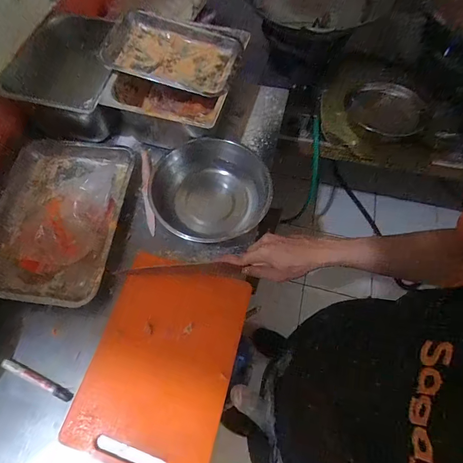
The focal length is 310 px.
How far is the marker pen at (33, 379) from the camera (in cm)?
55.4
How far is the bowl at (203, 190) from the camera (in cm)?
68.4
